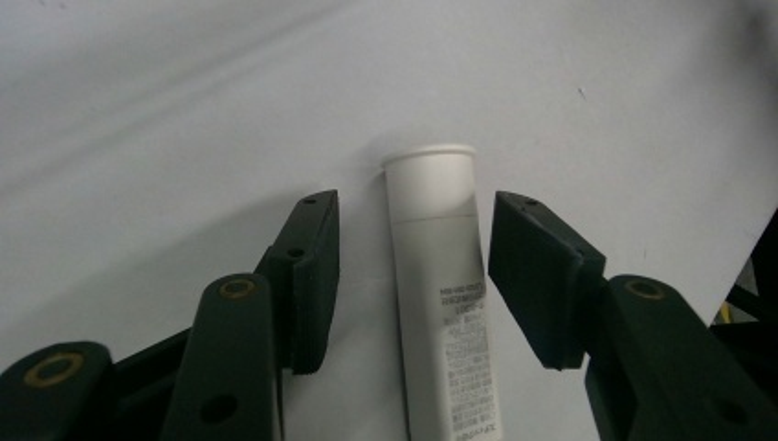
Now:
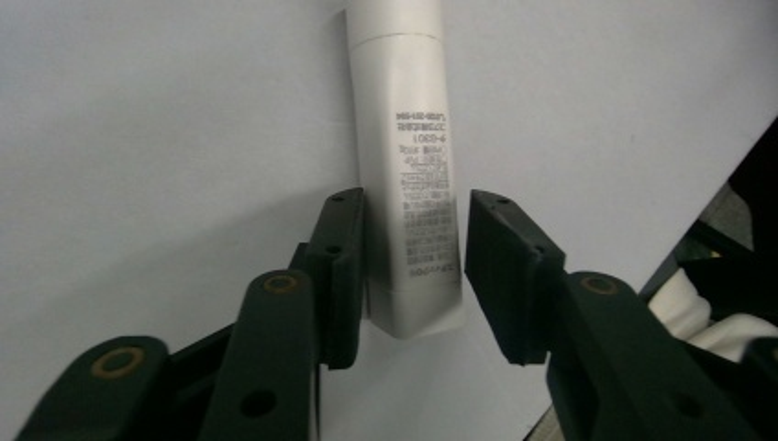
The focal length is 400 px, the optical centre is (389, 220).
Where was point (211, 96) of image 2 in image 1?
hidden
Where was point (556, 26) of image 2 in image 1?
[575, 159]
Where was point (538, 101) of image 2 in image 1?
hidden
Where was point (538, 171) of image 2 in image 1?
hidden
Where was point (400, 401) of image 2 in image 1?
out of view
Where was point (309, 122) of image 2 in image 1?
[363, 284]
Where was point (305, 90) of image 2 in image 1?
[359, 255]
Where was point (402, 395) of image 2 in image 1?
out of view
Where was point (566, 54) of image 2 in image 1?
[585, 183]
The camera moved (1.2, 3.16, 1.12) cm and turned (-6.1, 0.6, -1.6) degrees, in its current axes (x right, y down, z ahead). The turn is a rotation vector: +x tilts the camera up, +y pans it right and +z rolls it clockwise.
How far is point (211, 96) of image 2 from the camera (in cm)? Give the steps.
Same point in image 1: hidden, so can't triangulate
Estimated depth ~ 9.5 cm
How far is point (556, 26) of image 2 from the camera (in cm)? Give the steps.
Same point in image 1: (575, 159)
Lens distortion: small
Corrected for the turn = (575, 159) rotated by (6.1, -0.6, 1.6) degrees = (576, 120)
Disparity in y = 120 - 26 = 94 px
Pixels from centre = 120 - 220 = -100 px
Depth = (focal length * move down - pixels from centre * move ahead) / disparity = (400 * 3.16 - (-100) * 1.12) / 94 = (1264 - (-112)) / 94 = 1376 / 94 = 14.6 cm
